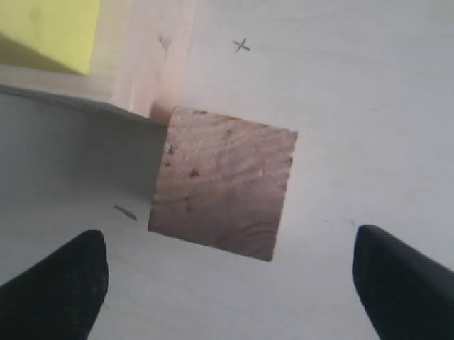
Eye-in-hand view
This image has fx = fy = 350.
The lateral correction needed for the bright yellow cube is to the left.
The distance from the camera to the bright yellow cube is 8.8 cm.
